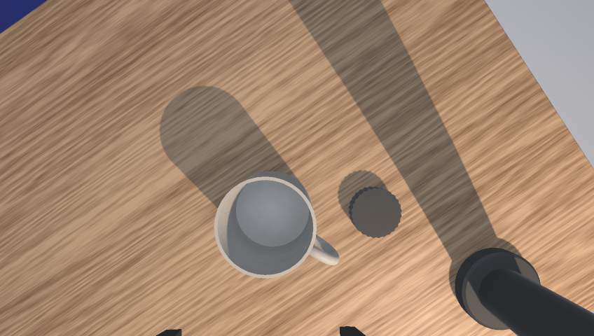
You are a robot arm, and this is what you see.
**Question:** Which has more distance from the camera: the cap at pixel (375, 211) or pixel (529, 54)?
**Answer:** Pixel (529, 54) is more distant.

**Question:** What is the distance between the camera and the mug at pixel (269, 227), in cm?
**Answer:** Approximately 38.5 cm.

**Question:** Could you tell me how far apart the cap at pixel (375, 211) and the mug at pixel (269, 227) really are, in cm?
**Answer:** Just about 12.2 cm.

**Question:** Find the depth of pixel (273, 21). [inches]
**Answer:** It's roughly 15.0 in from the lens.

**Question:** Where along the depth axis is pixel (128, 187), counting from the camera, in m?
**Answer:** Close to 0.387 m.

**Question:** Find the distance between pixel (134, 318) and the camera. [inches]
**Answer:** It's roughly 15.5 in from the lens.

